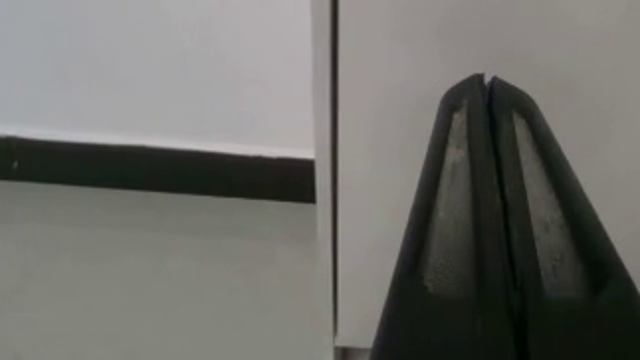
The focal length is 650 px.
In the comparison between the surface at (125,12) and the surface at (0,210), the closer to the camera is the surface at (125,12).
Measured from the camera, the surface at (129,16) is 71.9 cm away.
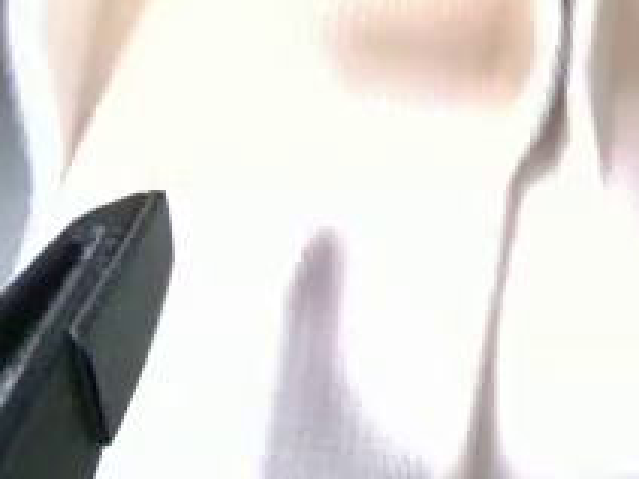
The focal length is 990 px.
Measured from the camera, the surface at (73,10) is 18.1 cm away.
